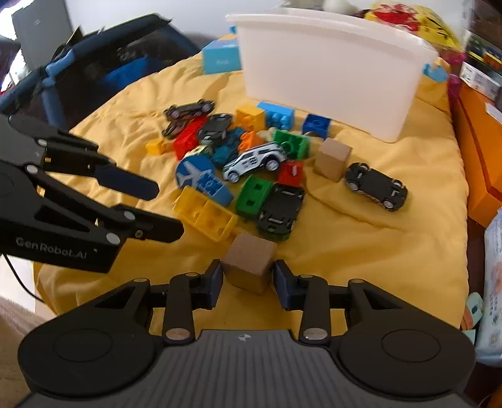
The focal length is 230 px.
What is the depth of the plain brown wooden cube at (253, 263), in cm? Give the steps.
Physical size: about 2.7 cm
Endpoints: (226, 252), (269, 270)
Apparent size = sqrt((269 - 226)^2 + (270 - 252)^2) = 47 px
Depth = focal length * physical size / apparent size = 230 * 2.7 / 47 = 13.2 cm
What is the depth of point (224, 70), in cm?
40.1
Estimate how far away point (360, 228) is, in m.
0.178
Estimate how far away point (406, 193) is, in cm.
17.8
